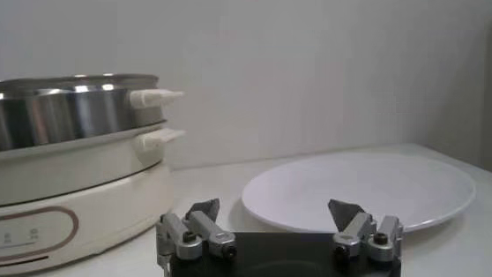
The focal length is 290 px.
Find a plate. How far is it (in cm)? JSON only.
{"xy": [364, 190], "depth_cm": 42.7}
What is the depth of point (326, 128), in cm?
67.5
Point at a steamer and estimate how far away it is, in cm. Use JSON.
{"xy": [64, 115], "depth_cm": 32.6}
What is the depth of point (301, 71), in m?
0.652
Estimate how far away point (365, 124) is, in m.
0.672
